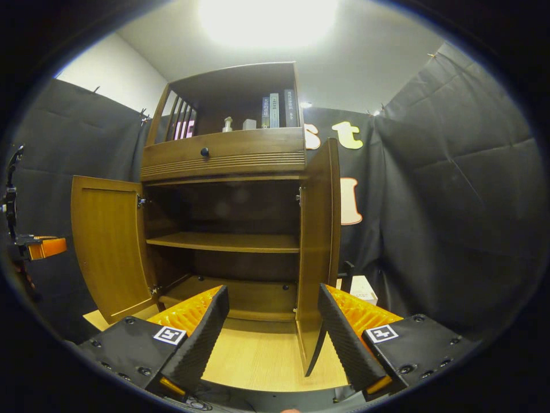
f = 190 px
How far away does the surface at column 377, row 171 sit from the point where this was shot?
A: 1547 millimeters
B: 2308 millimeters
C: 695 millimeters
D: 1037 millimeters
D
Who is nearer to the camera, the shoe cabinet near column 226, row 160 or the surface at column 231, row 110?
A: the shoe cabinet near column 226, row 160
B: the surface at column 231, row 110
A
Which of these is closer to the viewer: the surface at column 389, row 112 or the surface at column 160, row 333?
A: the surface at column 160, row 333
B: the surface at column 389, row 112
A
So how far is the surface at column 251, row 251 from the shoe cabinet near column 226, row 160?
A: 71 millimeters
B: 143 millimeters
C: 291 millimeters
C
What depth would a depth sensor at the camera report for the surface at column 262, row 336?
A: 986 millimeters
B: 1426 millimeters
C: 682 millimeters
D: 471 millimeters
D
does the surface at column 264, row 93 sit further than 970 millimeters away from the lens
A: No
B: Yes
A
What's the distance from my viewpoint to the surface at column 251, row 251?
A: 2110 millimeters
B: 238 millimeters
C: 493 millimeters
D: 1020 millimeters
C
